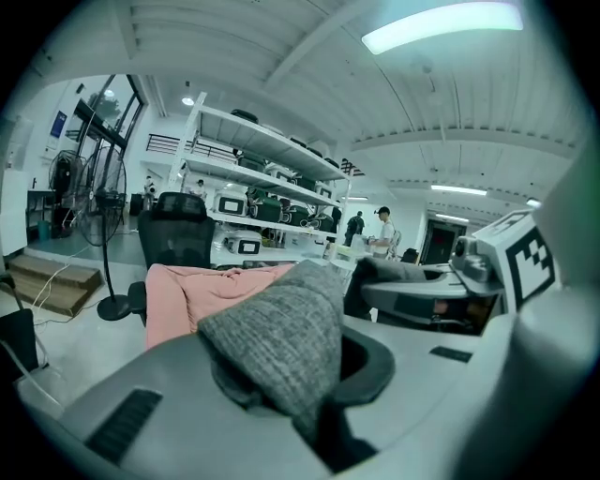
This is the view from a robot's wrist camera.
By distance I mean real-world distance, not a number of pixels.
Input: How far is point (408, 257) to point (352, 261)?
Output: 2.80 m
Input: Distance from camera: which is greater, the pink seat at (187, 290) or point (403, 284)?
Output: the pink seat at (187, 290)
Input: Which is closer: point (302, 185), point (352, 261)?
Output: point (302, 185)
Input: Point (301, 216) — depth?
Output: 1.71 m
